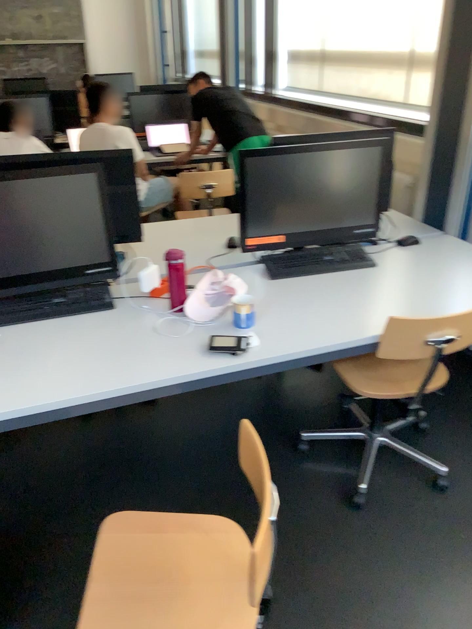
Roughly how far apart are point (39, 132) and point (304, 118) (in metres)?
2.19

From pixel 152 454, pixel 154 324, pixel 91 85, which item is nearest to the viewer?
pixel 154 324

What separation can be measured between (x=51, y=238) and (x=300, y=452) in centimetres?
132

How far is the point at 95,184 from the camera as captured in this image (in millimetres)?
1812

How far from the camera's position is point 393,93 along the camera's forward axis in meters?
4.25

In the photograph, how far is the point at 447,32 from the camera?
2199 mm

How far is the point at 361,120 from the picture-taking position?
357 centimetres

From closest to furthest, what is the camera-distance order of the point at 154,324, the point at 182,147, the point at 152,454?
the point at 154,324, the point at 152,454, the point at 182,147

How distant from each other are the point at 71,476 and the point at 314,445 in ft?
3.33

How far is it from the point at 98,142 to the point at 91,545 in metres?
2.65

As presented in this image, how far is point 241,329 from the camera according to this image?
1.62 m

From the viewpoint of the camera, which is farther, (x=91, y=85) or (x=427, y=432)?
(x=91, y=85)

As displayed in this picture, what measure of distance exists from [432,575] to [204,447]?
99 cm

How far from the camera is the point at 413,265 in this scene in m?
2.14

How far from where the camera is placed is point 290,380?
263cm

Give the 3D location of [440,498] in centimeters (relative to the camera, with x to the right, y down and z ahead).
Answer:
(78, 72, 198)

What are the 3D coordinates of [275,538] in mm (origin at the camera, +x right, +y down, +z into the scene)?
(140, 798, 1808)

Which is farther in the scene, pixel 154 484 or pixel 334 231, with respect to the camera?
pixel 334 231

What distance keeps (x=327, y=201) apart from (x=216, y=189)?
5.46 feet

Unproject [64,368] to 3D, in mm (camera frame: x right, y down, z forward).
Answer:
(-485, 173, 1481)

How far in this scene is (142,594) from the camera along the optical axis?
3.92 feet

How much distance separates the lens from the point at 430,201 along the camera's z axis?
251 cm

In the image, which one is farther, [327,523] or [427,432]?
[427,432]
